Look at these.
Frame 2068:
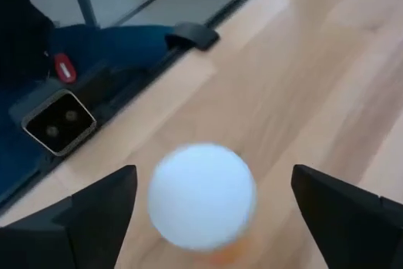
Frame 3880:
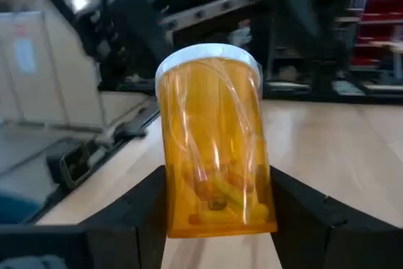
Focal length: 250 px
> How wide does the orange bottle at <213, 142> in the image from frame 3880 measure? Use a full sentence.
To fit around the orange bottle at <213, 142> in the image from frame 3880, the fingers should spread 3.7 centimeters.
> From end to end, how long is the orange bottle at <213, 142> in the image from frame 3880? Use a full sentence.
In real life, the orange bottle at <213, 142> in the image from frame 3880 is about 6.8 centimeters long.
